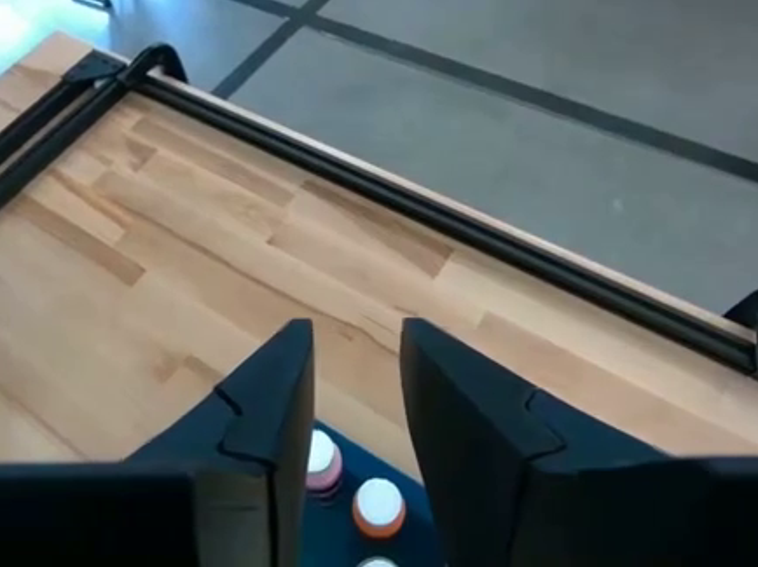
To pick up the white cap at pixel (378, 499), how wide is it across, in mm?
29 millimeters
